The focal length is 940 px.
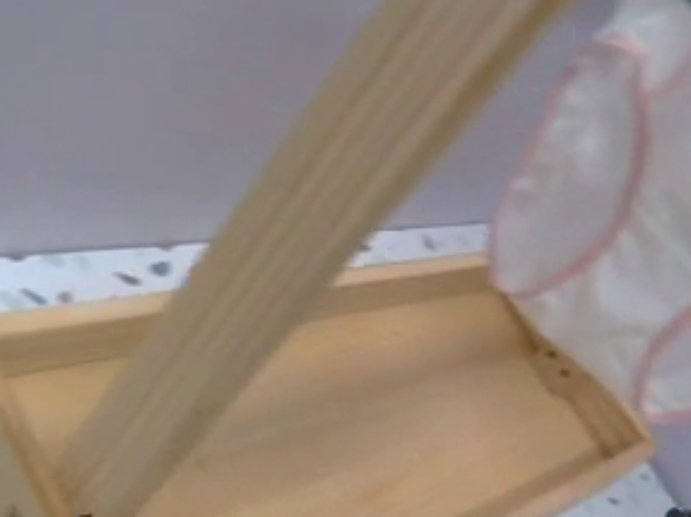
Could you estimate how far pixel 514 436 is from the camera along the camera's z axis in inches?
31.34

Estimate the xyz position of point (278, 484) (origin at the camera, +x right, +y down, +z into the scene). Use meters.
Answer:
(-0.044, 0.150, 0.617)

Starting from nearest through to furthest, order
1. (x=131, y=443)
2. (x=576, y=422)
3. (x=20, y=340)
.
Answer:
1. (x=131, y=443)
2. (x=20, y=340)
3. (x=576, y=422)

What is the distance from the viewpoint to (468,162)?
2.822 feet

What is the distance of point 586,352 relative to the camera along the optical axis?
586mm

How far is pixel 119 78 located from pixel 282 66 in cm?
11.1

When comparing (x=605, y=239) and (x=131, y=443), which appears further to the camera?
(x=605, y=239)

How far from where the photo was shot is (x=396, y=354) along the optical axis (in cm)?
77.3

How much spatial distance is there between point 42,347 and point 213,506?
139mm

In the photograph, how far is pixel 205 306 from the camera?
0.39 metres

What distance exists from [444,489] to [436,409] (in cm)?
7.7

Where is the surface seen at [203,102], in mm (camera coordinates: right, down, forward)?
(-86, -95, 606)

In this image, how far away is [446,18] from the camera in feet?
0.98

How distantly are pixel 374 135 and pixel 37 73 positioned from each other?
26.4 centimetres

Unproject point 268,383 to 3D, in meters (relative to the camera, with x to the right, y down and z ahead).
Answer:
(-0.054, 0.090, 0.670)

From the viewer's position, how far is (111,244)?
67.9 centimetres

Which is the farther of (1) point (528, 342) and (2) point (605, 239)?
(1) point (528, 342)

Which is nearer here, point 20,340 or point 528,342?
point 20,340

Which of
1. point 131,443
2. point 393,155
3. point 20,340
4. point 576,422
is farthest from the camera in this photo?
point 576,422

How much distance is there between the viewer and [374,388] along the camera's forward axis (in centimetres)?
73.2

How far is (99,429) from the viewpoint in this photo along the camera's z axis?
1.462 ft

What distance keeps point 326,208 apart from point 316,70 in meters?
0.32

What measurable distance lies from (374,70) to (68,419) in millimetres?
334
